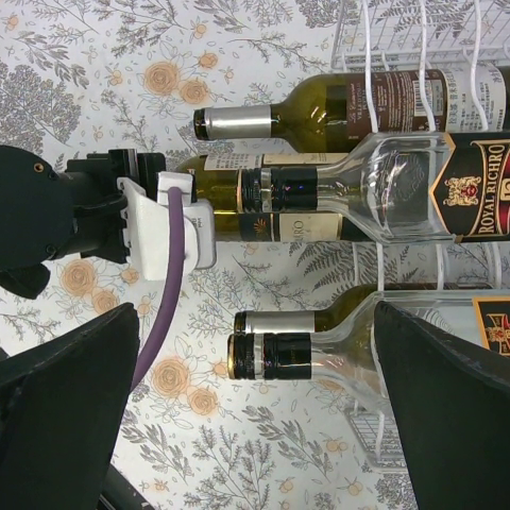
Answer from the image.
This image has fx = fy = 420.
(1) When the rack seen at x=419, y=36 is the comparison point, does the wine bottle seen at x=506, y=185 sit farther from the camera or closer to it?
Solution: closer
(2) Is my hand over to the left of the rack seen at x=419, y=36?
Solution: yes
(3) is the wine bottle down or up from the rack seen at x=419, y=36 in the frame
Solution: down
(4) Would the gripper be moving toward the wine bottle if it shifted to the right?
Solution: yes
